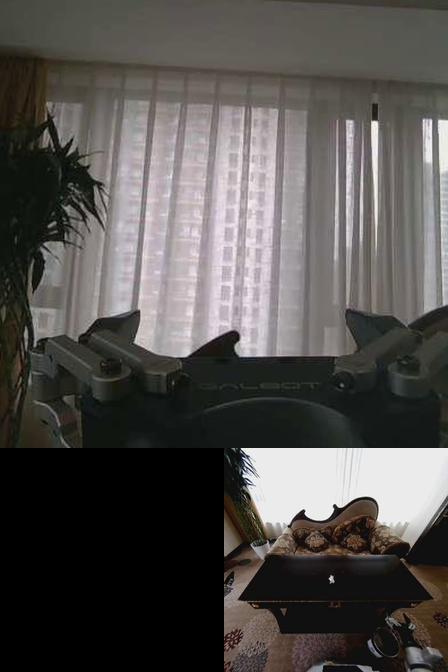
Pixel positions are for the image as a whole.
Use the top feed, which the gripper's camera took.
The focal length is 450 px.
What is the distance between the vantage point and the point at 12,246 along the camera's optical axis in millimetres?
1762

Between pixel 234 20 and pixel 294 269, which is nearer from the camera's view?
pixel 234 20

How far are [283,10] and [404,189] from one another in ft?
4.266

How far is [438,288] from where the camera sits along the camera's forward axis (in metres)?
2.525

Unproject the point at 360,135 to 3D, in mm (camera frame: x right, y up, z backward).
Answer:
(808, 528, -2640)

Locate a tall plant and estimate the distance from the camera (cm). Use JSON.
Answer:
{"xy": [6, 233], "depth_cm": 174.0}

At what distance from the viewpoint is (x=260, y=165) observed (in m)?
2.593

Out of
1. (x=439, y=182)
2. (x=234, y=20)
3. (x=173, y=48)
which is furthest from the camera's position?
(x=439, y=182)

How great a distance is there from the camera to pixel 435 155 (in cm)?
264.9

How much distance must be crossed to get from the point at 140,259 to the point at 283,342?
0.911 m

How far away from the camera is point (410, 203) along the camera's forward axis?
8.537ft

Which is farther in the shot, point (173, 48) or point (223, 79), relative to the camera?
point (223, 79)

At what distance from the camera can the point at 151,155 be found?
2.587 m

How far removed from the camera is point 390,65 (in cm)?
233.2

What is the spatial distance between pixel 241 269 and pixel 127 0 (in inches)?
57.15

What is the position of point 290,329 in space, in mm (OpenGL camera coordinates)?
(362, -578, -2458)

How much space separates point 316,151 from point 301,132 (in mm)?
144

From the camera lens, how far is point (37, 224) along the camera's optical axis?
1787 mm
